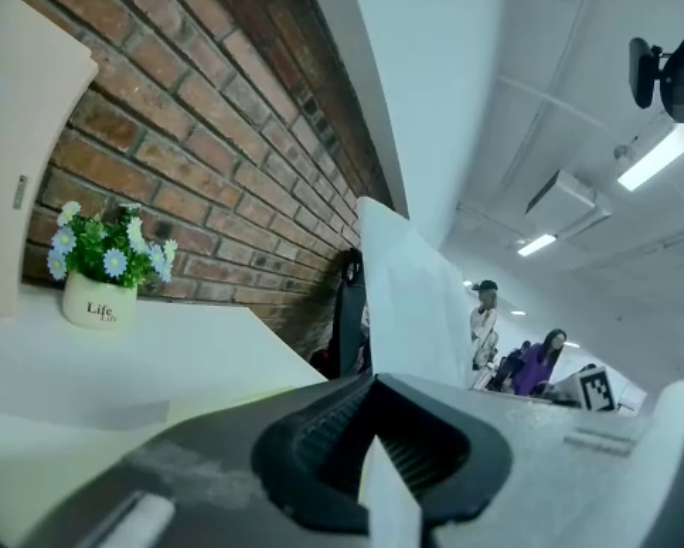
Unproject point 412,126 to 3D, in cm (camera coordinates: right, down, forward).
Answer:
(22.7, -49.6, 59.8)

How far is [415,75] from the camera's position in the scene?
0.440 metres

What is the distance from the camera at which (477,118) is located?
50.15 inches

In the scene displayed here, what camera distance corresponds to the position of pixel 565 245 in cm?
228.3

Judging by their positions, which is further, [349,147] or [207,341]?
[349,147]

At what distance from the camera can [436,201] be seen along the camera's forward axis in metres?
1.539

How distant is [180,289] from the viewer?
1.444 feet

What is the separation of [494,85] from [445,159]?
46.63 inches

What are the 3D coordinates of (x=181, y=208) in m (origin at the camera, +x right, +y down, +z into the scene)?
(-0.314, -0.122, 0.361)

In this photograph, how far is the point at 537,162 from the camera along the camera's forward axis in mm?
1661

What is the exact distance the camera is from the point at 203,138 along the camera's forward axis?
321 mm

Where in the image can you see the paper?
(414, 302)

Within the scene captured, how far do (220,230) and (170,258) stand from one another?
6.96 inches

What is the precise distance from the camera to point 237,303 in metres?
0.617

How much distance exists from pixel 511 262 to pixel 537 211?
196.3 centimetres

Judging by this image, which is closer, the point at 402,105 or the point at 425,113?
the point at 402,105

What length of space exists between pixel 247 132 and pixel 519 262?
4.918 m

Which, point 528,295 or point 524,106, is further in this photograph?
point 528,295
